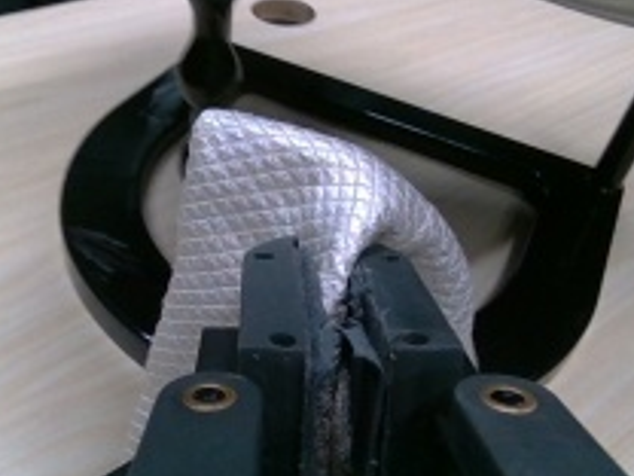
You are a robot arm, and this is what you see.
| the spot at pixel <437, 175> camera depth | 38.3 cm |
| sensor-to-spot at pixel <611, 358> distance | 30.1 cm |
| the cloth at <291, 209> depth (from camera) | 13.2 cm |
| camera-to-spot at pixel <169, 199> distance | 32.3 cm |
| the spot at pixel <284, 71> or the spot at pixel <626, 370> in front | the spot at pixel <626, 370> |
| camera-to-spot at pixel <379, 309> distance | 9.0 cm |
| the spot at pixel <89, 468> camera range | 22.8 cm |
